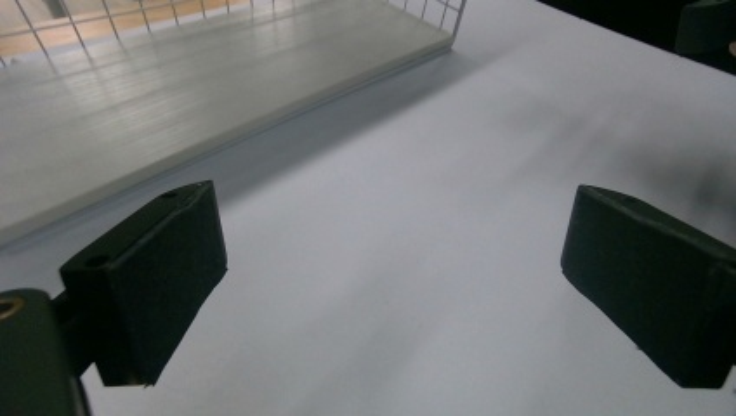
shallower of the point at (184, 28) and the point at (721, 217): the point at (721, 217)
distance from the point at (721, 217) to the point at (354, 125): 27.4 cm
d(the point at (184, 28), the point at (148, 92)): 10.0 cm
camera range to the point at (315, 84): 29.2 cm
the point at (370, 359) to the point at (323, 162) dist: 13.5 cm
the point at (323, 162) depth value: 25.8 cm
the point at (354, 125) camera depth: 28.8 cm
